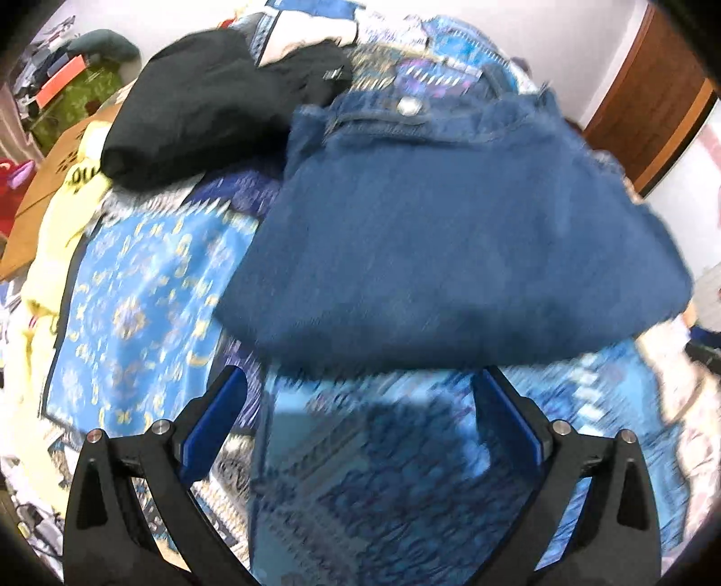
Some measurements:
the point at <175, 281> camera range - 17.7 centimeters
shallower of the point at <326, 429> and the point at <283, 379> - The point at <326, 429>
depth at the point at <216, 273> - 19.3 centimeters
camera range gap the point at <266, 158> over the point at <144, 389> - 8.6 centimeters
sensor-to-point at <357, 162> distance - 17.4 centimeters
